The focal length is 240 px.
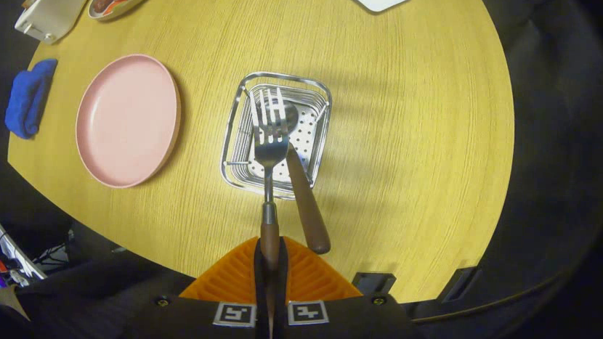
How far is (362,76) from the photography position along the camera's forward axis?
0.274m

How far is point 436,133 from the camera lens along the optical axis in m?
0.271

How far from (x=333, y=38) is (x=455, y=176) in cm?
26.7

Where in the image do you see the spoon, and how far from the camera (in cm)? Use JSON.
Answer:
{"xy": [303, 187], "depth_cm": 17.9}

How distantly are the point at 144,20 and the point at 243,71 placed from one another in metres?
0.252

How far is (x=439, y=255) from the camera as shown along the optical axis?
267mm

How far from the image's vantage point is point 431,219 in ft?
0.881

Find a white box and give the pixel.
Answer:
(54,6)

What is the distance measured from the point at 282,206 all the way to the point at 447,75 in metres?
0.309

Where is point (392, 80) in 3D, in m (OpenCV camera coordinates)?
(0.122, -0.128, 0.273)

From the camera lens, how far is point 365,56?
274mm

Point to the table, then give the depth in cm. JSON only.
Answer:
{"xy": [383, 115], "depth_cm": 27.2}

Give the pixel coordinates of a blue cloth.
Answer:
[28, 97]

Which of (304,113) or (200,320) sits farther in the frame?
(304,113)

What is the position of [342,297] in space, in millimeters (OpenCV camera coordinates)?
(18, 60, 84)

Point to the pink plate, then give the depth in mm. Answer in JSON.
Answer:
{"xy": [129, 119], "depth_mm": 267}

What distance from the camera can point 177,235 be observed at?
0.270m

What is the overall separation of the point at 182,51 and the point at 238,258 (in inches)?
12.86

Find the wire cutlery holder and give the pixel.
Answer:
(303, 139)

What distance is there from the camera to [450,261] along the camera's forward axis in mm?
267

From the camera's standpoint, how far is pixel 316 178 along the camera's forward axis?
269 mm
